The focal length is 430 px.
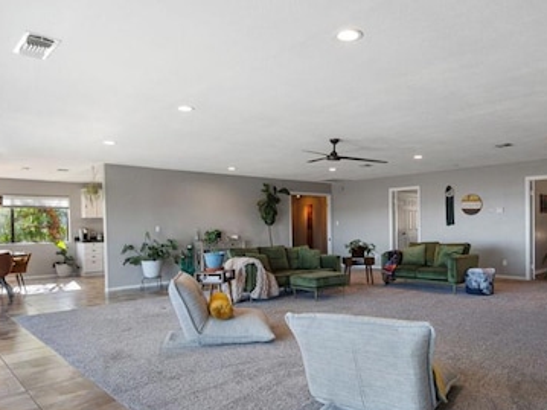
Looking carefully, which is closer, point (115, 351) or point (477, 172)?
point (115, 351)

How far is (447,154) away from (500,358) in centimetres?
489

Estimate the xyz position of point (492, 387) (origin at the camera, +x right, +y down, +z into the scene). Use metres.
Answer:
(1.62, 1.35, 3.00)

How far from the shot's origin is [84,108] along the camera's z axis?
492 cm

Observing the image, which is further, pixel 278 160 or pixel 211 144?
pixel 278 160

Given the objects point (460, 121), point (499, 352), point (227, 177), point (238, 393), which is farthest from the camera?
point (227, 177)

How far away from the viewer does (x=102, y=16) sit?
2.83 meters

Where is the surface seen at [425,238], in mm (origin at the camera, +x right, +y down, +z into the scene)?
(3689, 832, 10164)

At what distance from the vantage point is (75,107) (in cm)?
485

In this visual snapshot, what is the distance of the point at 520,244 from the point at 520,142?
295cm

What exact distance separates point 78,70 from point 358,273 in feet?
27.9

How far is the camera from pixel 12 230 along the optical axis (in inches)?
444

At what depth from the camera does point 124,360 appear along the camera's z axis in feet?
13.2

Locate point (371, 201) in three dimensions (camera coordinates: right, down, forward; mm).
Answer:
(2631, -47, 11444)

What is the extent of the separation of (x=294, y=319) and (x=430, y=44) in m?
2.20

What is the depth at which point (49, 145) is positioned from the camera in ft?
22.8

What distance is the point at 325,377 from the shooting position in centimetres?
259

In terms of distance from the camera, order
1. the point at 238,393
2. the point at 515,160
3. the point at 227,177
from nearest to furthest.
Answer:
the point at 238,393 < the point at 515,160 < the point at 227,177

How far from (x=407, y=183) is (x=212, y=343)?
7665 millimetres

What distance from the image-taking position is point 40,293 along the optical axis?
855 centimetres

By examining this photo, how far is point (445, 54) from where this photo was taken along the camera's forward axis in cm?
334

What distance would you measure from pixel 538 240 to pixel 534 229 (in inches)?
23.4

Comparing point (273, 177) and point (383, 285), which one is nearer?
point (383, 285)
